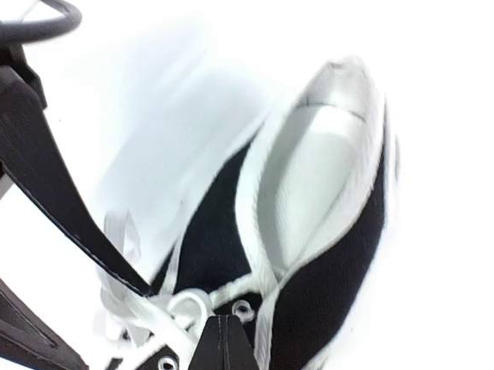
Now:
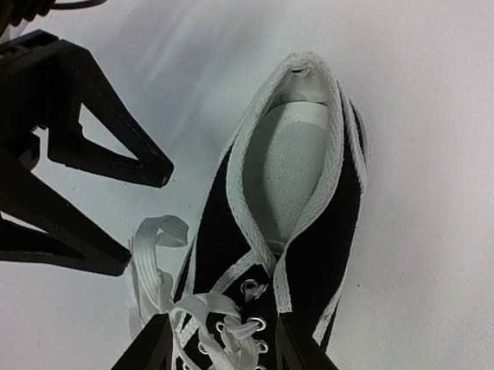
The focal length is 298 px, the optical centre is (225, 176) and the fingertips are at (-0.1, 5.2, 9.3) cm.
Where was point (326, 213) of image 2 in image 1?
[338, 246]
